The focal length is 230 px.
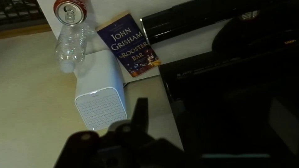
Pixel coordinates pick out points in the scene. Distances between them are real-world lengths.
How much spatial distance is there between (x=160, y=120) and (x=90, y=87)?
0.261m

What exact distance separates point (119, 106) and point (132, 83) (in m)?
0.261

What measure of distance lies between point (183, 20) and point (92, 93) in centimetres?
29.7

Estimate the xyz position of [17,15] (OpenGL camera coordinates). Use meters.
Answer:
(-0.573, 0.303, -1.038)

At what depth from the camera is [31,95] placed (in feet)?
2.817

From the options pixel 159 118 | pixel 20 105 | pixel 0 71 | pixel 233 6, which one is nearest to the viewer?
pixel 233 6

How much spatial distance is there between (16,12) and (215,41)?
2.834 feet

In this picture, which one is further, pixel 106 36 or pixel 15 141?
pixel 15 141

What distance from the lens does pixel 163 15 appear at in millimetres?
601

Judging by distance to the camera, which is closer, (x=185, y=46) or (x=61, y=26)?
(x=61, y=26)

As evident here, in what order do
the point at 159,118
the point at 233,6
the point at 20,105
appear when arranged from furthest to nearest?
the point at 20,105
the point at 159,118
the point at 233,6

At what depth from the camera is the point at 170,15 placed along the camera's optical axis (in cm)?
59.8

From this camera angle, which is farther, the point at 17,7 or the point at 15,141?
the point at 17,7

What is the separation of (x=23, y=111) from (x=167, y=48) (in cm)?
54.0

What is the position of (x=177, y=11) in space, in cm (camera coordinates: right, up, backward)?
(7.5, 19.5, -60.0)

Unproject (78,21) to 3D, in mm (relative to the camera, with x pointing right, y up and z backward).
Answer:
(-151, 134, -499)

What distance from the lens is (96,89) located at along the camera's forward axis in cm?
54.4

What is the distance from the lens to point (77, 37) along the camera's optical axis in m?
0.548

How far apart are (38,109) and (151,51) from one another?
1.467 feet

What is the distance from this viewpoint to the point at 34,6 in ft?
3.371

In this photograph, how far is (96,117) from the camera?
576 mm

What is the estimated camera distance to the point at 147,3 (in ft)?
2.014

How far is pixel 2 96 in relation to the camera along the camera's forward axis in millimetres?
879
